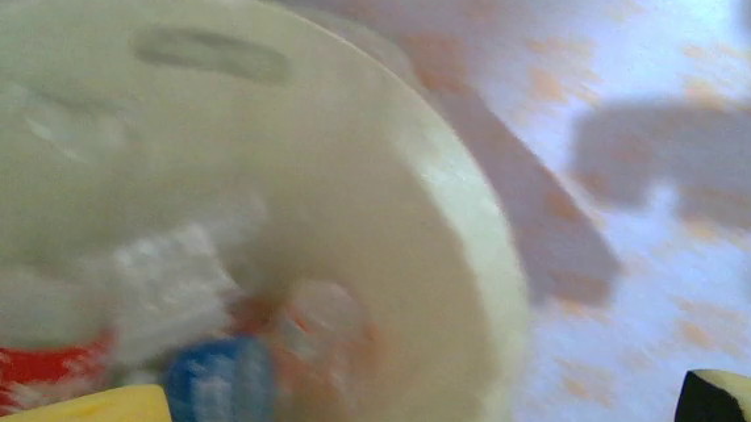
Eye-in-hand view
Q1. In a 180-degree rotated copy of this photo, is the gripper to the left of the blue-capped bottle at [218, 389]?
A1. Yes

Q2. Interpolating halfway from the blue-capped bottle at [218, 389] toward the red-labelled bottle at [40, 370], is the new point to the right or left of where you started?
A2. Left

